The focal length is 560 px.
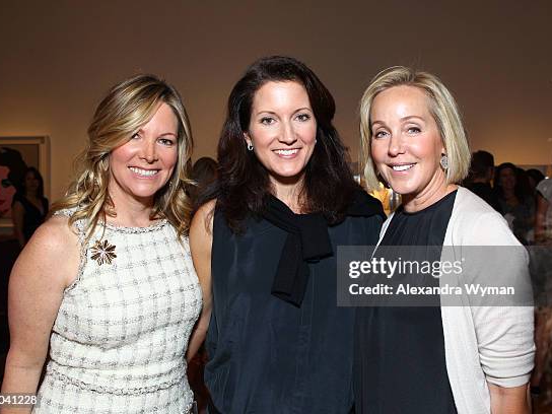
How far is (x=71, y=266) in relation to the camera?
1816 mm

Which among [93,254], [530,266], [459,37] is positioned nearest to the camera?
[530,266]

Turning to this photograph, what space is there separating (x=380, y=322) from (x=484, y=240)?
0.45 meters

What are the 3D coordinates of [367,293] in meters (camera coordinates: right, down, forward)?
(0.31, 0.30, 1.91)

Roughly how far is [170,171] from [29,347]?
75 cm

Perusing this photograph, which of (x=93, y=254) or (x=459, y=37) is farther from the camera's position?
(x=459, y=37)

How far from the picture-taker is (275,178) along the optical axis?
222 centimetres

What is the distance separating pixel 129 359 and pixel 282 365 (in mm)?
514

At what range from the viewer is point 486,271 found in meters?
1.53

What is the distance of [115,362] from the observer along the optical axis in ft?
6.01

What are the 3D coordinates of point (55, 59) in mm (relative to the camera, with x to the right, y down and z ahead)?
(-3073, -2056, 7841)

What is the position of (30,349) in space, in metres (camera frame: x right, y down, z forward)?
(-0.81, 0.47, 1.86)

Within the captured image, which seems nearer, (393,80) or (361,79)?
(393,80)

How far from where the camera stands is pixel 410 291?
68.5 inches

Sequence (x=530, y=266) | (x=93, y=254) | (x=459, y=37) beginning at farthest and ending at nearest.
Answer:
(x=459, y=37)
(x=93, y=254)
(x=530, y=266)

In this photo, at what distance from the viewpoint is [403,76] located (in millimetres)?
1852

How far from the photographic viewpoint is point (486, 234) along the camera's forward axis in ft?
5.01

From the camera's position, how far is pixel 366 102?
1949 mm

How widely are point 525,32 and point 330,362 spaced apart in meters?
6.92

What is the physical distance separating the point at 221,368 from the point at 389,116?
1054 millimetres

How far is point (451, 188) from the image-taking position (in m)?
1.81

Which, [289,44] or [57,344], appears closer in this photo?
[57,344]

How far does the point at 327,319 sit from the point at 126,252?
733 mm
